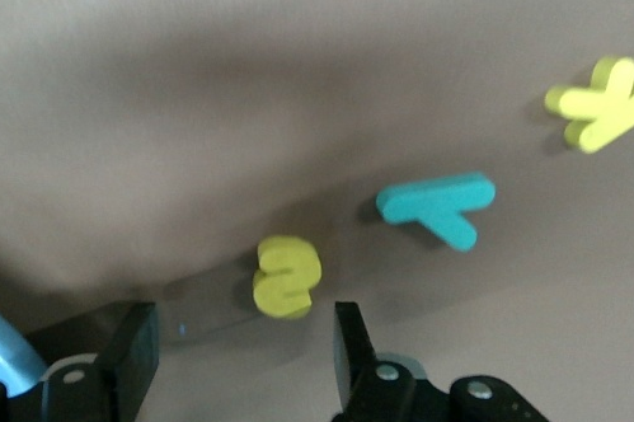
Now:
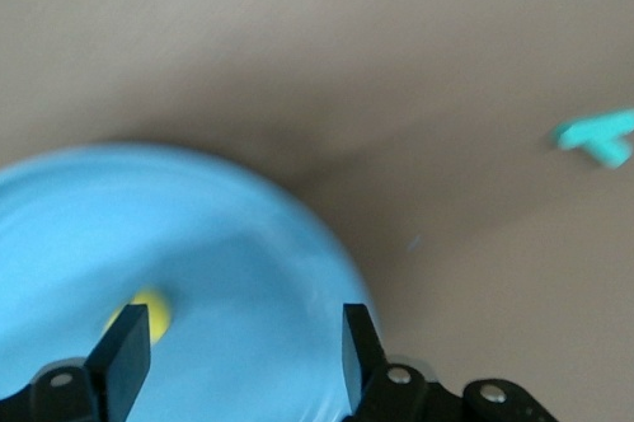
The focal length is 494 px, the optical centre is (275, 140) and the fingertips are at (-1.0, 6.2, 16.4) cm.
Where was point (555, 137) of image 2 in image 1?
[379, 207]
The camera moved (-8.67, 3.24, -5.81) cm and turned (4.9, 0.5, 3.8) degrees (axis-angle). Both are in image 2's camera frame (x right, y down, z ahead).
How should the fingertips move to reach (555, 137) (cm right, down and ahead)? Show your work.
Same point in image 1: (379, 207)
Lens distortion: small
Corrected for the turn = (379, 207) rotated by (-4.9, -0.5, -3.8) degrees = (382, 243)
Shift in x = 382 − 555 = -173 px
Pixels from centre = 382 − 275 = 107 px
Depth = (focal length × move right − pixels from centre × move ahead) ÷ shift = (494 × (-8.67) − 107 × (-5.81)) ÷ (-173) = (-4282.98 − (-621.67)) ÷ (-173) = -3661.31 ÷ (-173) = 21.2 cm
Right of the camera = (x − centre x) × depth ÷ focal length = (555 − 275) × 21.2 ÷ 494 = 12.0 cm
Down from the camera = (y − centre y) × depth ÷ focal length = (137 − 140) × 21.2 ÷ 494 = -0.1 cm
Offset = (right, down, depth) − fingertips = (12.0, -0.1, 21.2) − (-1.0, 6.2, 16.4) = (13.0, -6.3, 4.8) cm
If I closed now, would that point be between the fingertips? no
